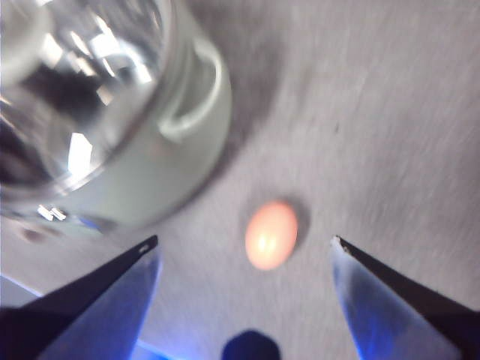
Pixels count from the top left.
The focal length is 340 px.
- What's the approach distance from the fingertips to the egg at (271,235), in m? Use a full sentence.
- The remaining forward travel before the fingers are even with the egg at (271,235) is 0.131m.
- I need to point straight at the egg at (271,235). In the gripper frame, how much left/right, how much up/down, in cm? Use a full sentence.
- In the gripper's own frame, pointing the fingers straight at the egg at (271,235) calls for a shift of 2.2cm right and 7.4cm down.
